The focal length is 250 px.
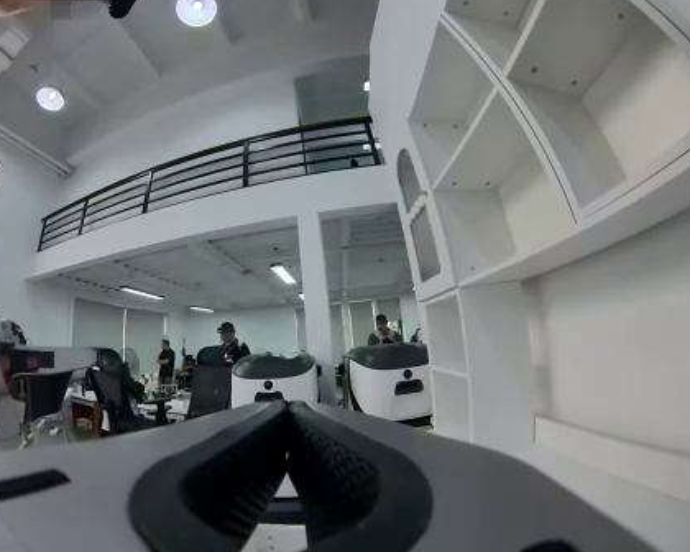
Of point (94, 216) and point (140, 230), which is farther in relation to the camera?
point (94, 216)

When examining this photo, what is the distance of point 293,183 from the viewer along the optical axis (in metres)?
2.354

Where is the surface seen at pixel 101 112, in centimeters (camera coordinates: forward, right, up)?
(278.6, -452.0, 332.6)

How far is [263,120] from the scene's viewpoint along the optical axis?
9.385 feet

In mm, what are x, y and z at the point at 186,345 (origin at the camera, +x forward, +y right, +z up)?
(4720, -3563, -1621)

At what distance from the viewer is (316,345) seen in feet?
6.614

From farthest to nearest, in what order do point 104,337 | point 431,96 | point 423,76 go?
point 104,337, point 431,96, point 423,76

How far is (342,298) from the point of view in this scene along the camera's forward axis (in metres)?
5.196

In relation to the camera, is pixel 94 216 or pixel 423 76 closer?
pixel 423 76

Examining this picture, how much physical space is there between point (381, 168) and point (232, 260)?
252.8 centimetres

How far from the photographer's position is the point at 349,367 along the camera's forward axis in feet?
4.961

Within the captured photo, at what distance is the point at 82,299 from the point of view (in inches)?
129.51

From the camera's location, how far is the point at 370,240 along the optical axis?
3.430m

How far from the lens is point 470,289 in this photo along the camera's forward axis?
69.1 centimetres

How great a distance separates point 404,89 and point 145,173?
3397 millimetres

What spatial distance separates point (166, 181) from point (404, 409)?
141.59 inches

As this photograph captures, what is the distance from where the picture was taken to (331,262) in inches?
158.86

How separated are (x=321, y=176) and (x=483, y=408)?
229.1 cm

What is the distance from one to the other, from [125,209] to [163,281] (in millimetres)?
1854

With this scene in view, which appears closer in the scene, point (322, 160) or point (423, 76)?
point (423, 76)

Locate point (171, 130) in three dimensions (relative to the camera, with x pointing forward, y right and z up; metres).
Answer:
(2.823, -2.515, 2.272)

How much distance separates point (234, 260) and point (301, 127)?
215.9cm

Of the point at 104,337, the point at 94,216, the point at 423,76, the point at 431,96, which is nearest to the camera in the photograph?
the point at 423,76
